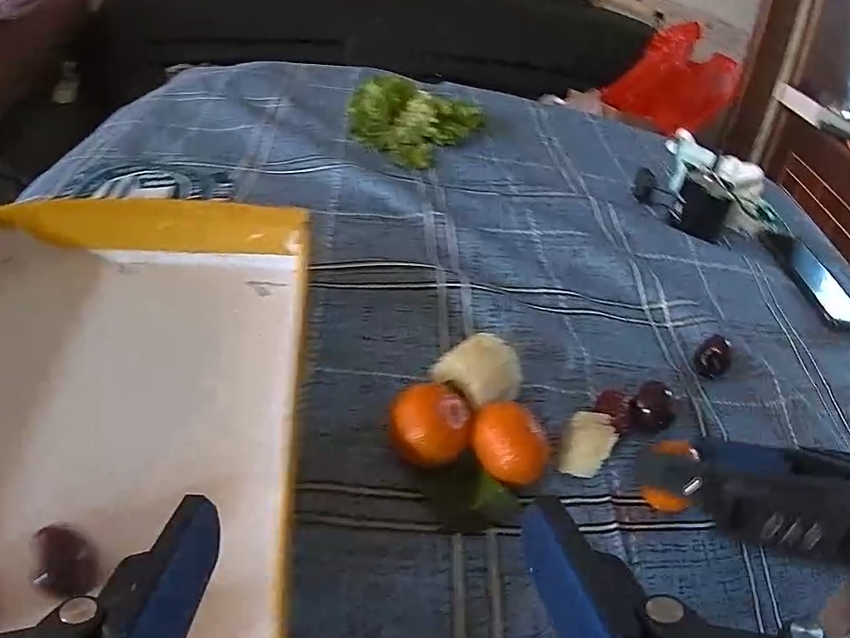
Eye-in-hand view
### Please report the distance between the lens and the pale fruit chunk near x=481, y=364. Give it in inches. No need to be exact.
9

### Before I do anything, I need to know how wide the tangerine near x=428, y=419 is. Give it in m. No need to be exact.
0.03

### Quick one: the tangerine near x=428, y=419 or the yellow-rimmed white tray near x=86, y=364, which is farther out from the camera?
yellow-rimmed white tray

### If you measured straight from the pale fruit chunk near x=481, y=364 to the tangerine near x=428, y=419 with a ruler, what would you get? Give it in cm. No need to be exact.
4

